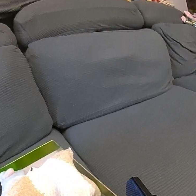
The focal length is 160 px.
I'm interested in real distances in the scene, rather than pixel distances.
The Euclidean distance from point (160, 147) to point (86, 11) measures 0.643m.
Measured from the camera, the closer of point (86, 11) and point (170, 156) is point (170, 156).
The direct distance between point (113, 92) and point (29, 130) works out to 0.332m.
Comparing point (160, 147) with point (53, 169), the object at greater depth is point (160, 147).
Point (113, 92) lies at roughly 0.617m from the camera.
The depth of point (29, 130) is 0.475m.
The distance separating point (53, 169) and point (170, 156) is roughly 0.304m.
